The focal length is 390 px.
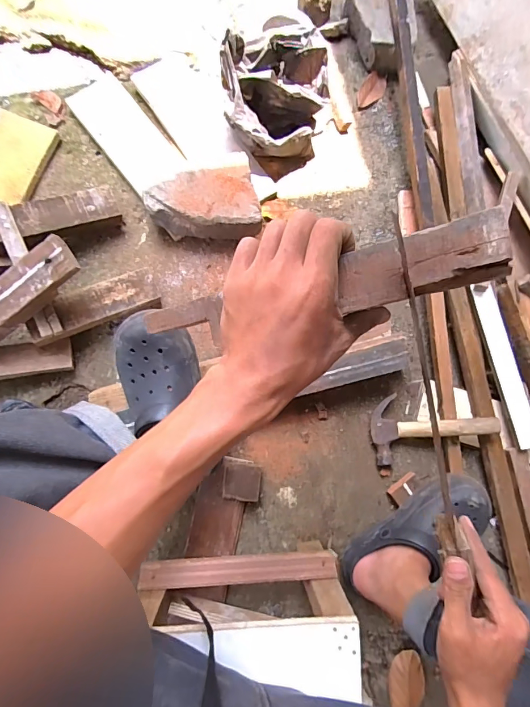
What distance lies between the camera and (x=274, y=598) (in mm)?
685

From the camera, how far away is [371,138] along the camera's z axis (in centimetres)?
84.4

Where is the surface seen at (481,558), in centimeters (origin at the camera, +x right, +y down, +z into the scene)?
(19.4, 18.4, 35.3)

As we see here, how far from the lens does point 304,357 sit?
26.1cm

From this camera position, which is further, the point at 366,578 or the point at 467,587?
the point at 366,578

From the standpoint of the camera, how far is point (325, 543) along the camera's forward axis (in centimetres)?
70.1

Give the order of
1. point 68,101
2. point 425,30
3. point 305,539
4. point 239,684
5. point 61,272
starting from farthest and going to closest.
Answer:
point 425,30 > point 68,101 > point 305,539 > point 61,272 > point 239,684

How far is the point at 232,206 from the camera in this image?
69.9 cm

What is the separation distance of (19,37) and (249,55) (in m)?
0.542

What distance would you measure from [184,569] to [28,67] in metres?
1.054

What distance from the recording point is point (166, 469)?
0.829 feet

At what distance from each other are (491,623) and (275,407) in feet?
0.892

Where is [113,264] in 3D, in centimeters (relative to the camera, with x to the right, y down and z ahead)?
(-29.2, -17.1, 75.5)

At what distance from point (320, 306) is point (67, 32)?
1013mm

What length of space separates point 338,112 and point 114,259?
55.5cm

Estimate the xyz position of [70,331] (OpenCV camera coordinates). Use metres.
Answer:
(-0.325, -0.037, 0.656)

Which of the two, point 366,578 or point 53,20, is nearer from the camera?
point 366,578

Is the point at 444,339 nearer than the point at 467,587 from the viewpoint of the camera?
No

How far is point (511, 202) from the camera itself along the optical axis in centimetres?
73.2

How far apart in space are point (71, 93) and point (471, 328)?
0.918 metres

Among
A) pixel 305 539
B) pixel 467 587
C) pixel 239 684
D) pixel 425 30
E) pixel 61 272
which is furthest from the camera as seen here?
pixel 425 30

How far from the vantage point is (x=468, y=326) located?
740 mm

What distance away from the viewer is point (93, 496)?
0.257 meters
